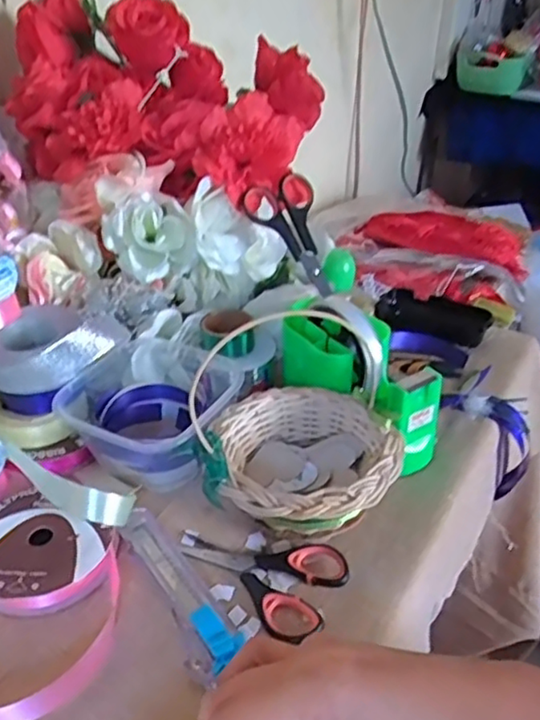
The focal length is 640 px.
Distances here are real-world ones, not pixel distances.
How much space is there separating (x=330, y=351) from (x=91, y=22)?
1.314 feet

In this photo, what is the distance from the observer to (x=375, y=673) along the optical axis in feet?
0.645

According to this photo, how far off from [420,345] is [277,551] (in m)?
0.259

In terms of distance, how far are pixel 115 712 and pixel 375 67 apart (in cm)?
124.9

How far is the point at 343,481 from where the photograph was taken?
0.443m

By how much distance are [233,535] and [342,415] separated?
118 millimetres

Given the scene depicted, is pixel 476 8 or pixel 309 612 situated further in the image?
pixel 476 8

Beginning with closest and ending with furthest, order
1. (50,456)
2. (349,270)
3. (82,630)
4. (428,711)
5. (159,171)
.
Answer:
(428,711) < (82,630) < (50,456) < (159,171) < (349,270)

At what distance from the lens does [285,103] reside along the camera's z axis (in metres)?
0.607

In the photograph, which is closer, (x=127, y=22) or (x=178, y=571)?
(x=178, y=571)

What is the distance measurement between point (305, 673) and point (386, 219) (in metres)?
1.036

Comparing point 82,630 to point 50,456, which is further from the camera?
point 50,456

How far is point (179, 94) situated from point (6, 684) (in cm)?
49.7

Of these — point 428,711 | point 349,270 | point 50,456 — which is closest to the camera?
point 428,711

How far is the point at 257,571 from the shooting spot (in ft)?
1.343

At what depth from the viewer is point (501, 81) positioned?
161.2 cm

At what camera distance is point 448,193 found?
2.119m

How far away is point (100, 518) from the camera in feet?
1.352

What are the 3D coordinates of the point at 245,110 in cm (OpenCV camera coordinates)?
(-2.1, -21.3, 56.2)

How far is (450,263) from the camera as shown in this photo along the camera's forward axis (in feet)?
3.381

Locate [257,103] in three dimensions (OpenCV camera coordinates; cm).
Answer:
(-1.0, -21.8, 56.1)

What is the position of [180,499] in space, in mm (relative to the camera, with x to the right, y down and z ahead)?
(-65, 103, 469)

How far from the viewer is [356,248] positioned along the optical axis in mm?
1098
